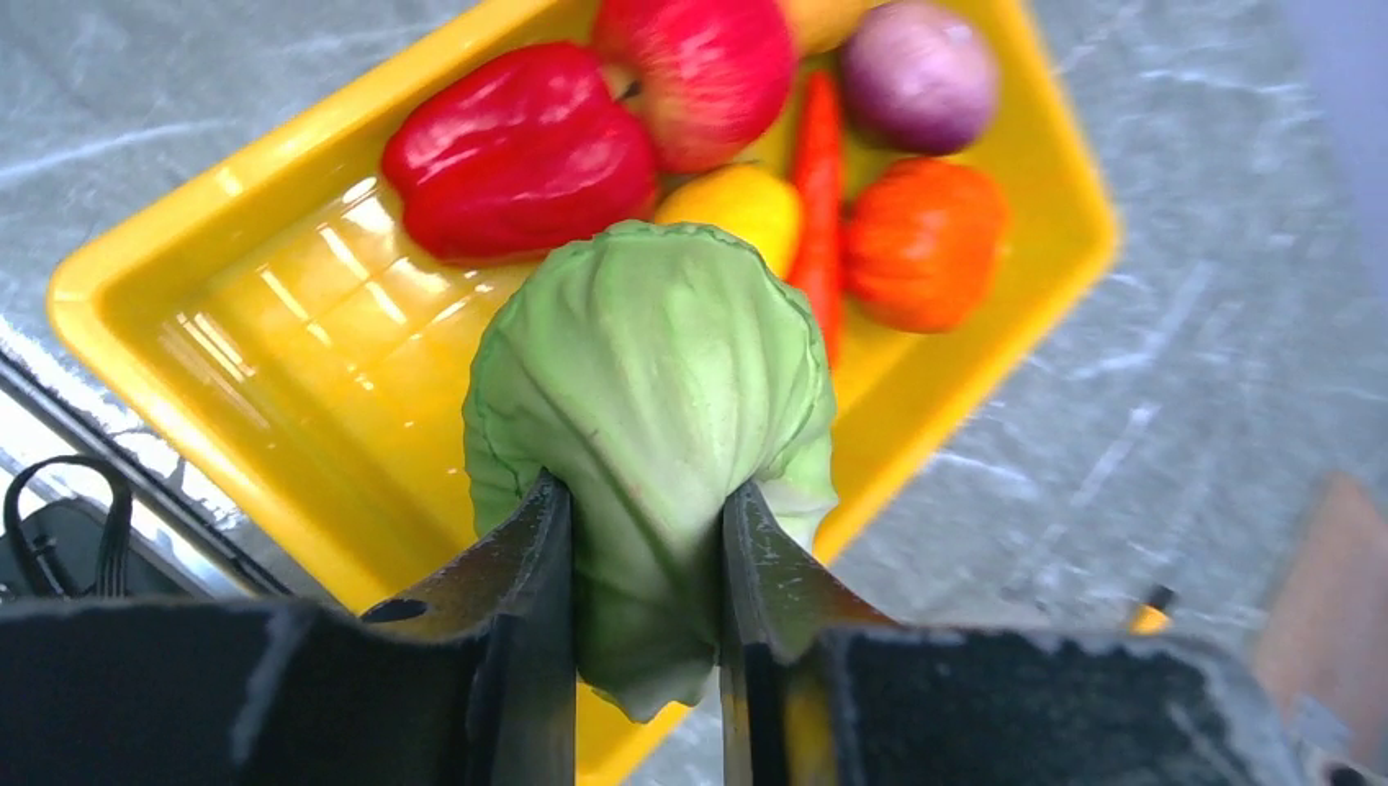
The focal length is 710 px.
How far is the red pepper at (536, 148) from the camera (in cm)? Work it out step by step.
Physical size: about 8.2 cm
Edges: (403, 202), (629, 111)
Size in pixels = sqrt((629 - 403)^2 + (202 - 111)^2) = 244 px
Depth = focal length * physical size / size in pixels = 710 * 8.2 / 244 = 23.9 cm
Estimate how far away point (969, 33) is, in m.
0.310
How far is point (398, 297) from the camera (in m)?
0.277
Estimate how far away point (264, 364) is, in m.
0.260
